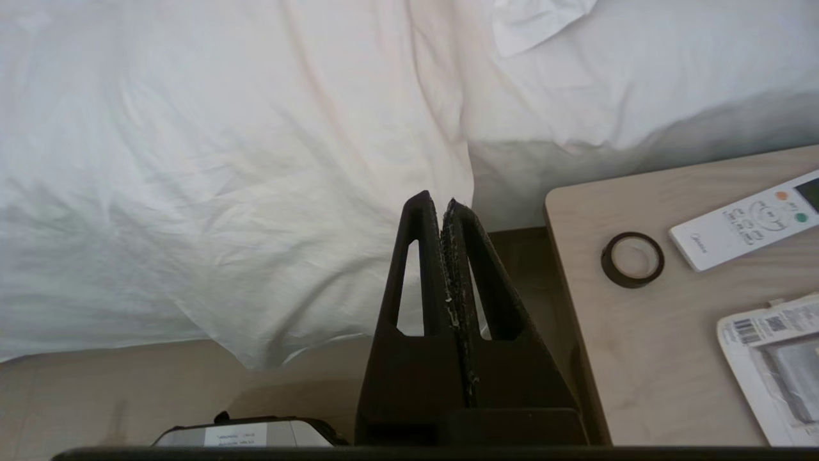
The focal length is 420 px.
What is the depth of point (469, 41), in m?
0.47
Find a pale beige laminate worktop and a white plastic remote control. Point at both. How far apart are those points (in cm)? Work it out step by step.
Pale beige laminate worktop: pixel (645, 358), depth ≈ 39.1 cm
White plastic remote control: pixel (748, 221), depth ≈ 41.5 cm
Gap across the image ≈ 17.6 cm
Depth gap = 41.5 − 39.1 = 2.4 cm
Distance = √(gap across the image² + depth gap²) = √(17.6² + 2.4²) = 17.8 cm
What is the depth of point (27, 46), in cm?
51.6
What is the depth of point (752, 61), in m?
0.43
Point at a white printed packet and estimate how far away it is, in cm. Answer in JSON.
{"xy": [773, 358], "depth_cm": 36.3}
